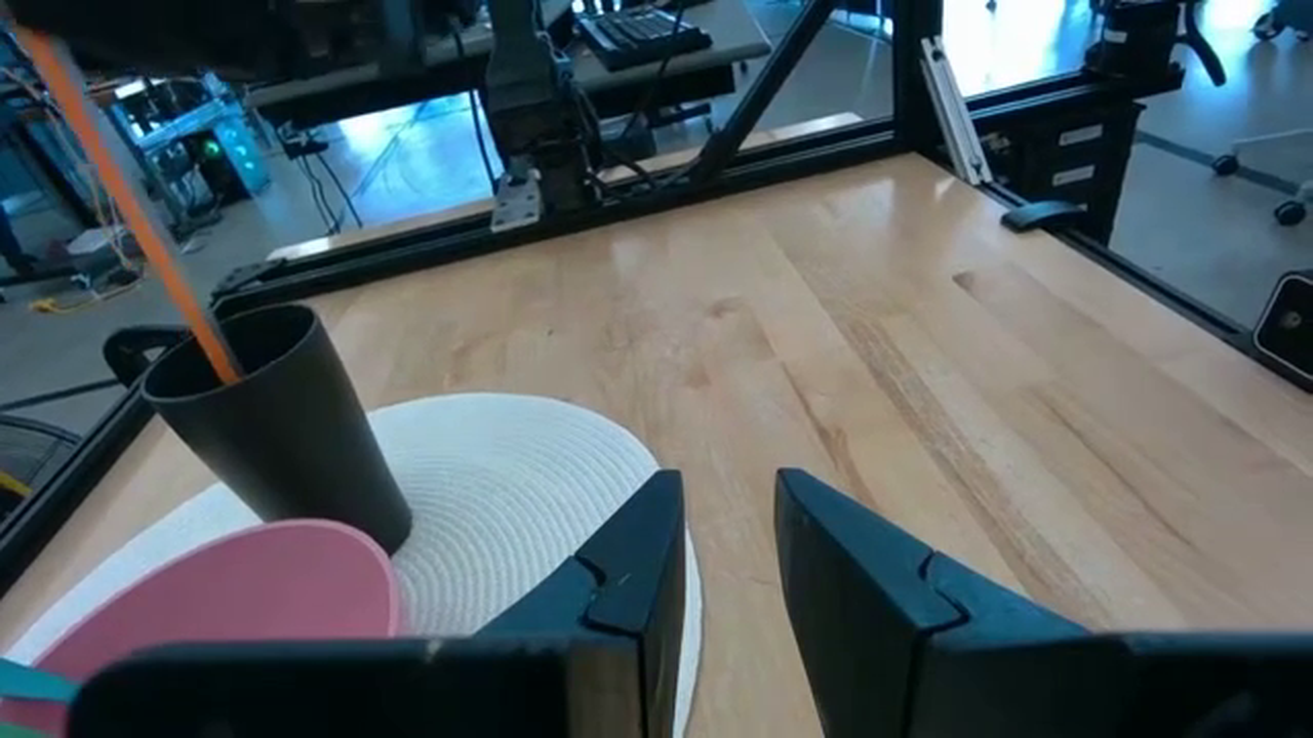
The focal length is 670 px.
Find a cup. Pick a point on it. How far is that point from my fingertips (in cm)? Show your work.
Where the fingertips would meet: at (723, 494), depth ≈ 11.0 cm
Cup: at (275, 431), depth ≈ 29.4 cm
Ahead = object depth - fingertip depth = 29.4 - 11.0 = 18.4 cm
Right of the fingertips ≈ -18.1 cm
Down from the fingertips ≈ 0.5 cm
Distance = √(ahead² + right² + down²) = √(18.4² + (-18.1)² + 0.5²) = 25.8 cm
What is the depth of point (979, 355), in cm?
41.1
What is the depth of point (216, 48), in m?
0.272
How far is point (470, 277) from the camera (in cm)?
66.2
